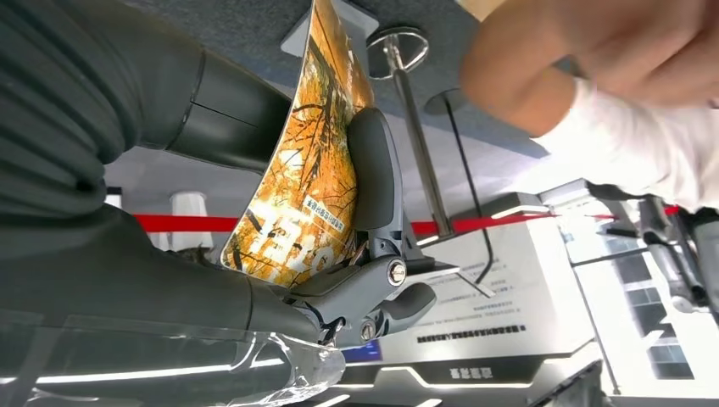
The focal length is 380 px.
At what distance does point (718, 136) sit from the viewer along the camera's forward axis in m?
0.603

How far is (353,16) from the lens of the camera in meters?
1.574

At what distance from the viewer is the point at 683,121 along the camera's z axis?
1.985 feet

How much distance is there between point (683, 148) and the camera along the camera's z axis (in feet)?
2.008
